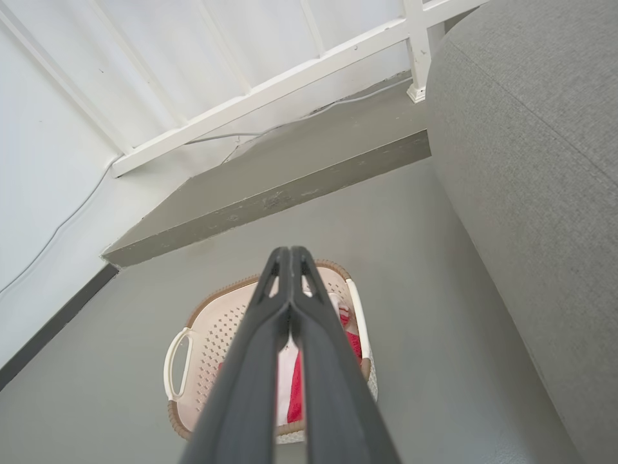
**What's the distance from my viewpoint to the laundry basket at (207, 331)?**
around 0.504 m

**What's the distance from my viewpoint to the surface at (311, 64)?**
around 0.699 m

**What's the distance from my viewpoint to the surface at (130, 251)?**
around 0.887 m

**What's the distance from my viewpoint to the surface at (264, 165)?**
around 0.857 m

